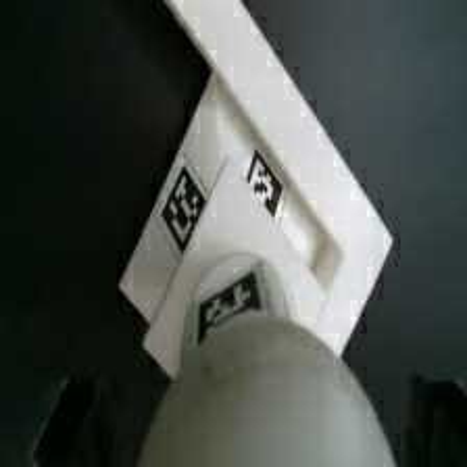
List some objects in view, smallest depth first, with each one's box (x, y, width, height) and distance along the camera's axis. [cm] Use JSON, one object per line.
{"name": "white rounded cylinder", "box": [140, 315, 254, 152], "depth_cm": 5.9}
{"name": "white plastic tray", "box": [121, 0, 271, 354], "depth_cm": 15.9}

